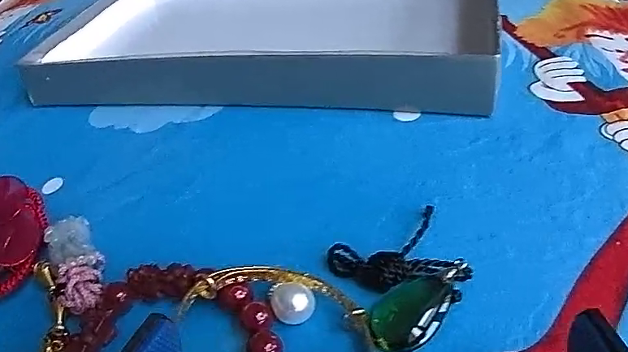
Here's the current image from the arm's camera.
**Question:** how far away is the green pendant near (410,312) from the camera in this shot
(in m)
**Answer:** 0.152 metres

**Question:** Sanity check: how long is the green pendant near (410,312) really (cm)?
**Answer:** 3.2 centimetres

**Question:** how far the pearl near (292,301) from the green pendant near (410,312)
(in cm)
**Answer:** 3.7 centimetres

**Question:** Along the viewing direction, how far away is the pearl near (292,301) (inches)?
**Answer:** 6.0 inches

